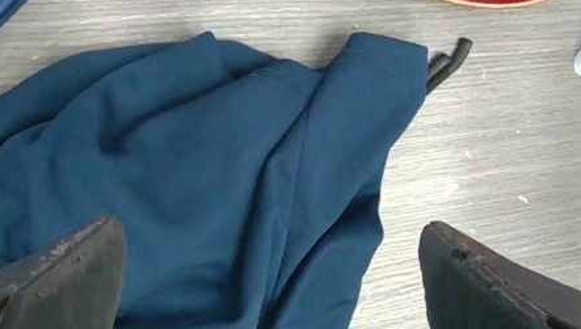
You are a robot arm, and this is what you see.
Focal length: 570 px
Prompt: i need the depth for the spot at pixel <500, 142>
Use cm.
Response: I'd say 40.6 centimeters.

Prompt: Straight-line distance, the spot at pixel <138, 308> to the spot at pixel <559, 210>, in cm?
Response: Approximately 32.0 centimeters.

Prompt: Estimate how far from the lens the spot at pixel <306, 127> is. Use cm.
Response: Somewhere near 31.8 centimeters.

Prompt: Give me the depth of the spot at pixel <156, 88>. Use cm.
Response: That's 28.9 centimeters.

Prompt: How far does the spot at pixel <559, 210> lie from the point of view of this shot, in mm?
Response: Estimated at 433 millimeters.

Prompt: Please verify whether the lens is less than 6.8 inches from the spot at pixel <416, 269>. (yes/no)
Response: no

